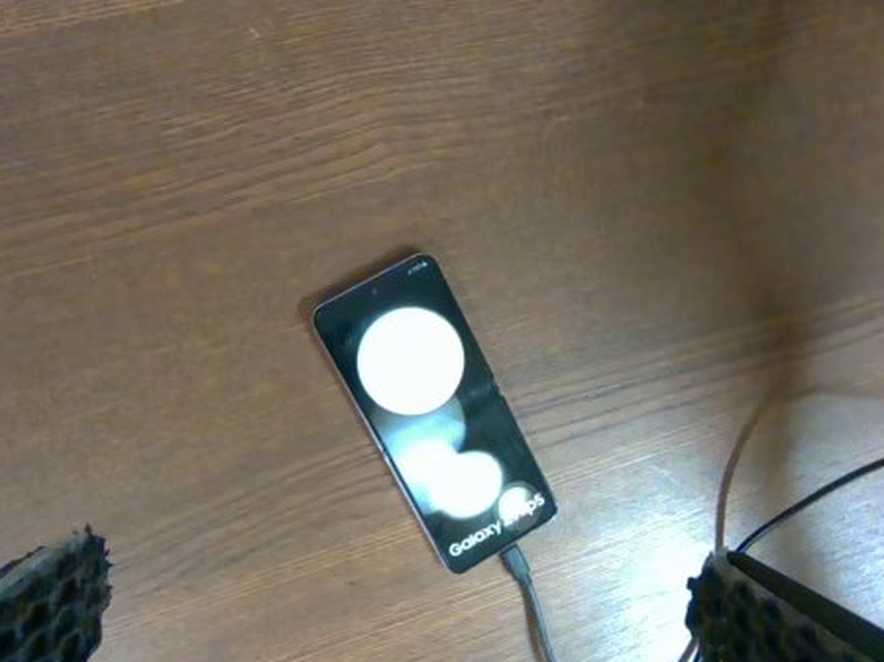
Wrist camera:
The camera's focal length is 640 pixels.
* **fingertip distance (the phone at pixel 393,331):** 24 cm.
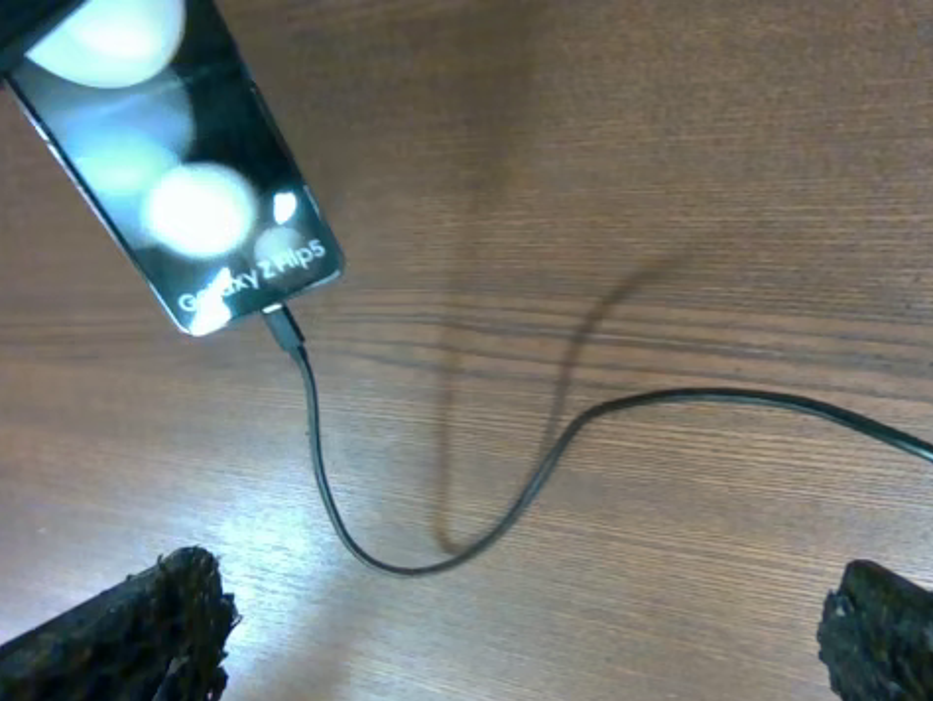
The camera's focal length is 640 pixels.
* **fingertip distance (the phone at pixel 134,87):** 21 cm.
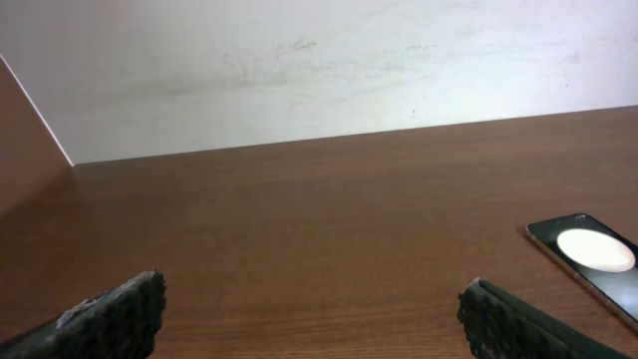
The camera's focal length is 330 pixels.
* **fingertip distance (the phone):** 32 cm.
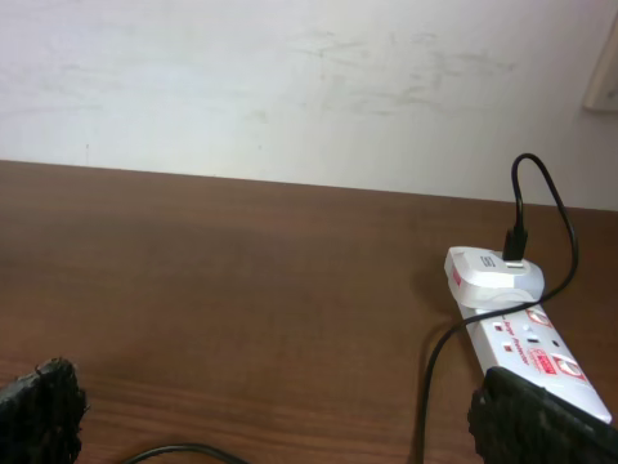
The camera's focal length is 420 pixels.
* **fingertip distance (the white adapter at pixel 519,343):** 29 cm.
